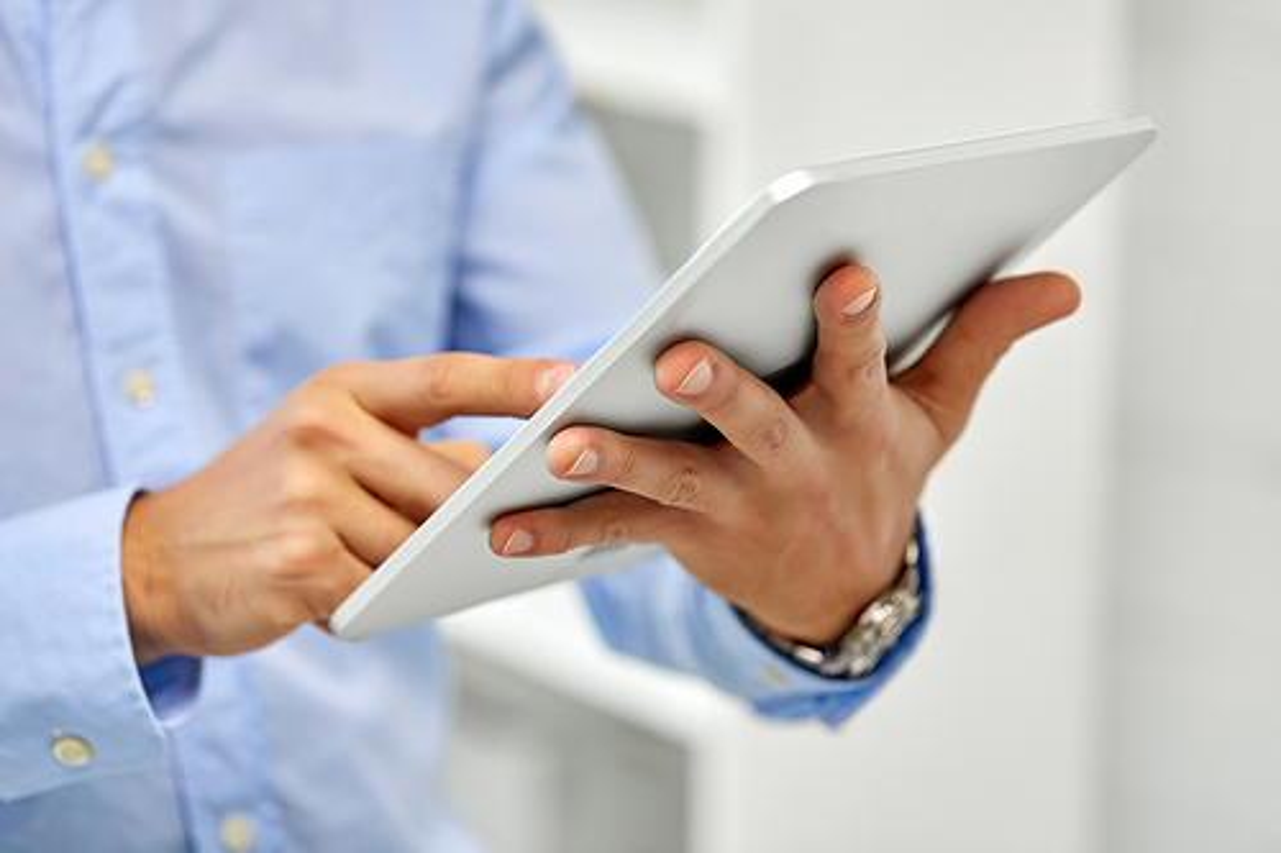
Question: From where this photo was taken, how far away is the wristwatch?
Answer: 24.5 inches.

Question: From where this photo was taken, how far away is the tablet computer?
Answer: 18.4 inches.

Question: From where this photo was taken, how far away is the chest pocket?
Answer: 27.8 inches.

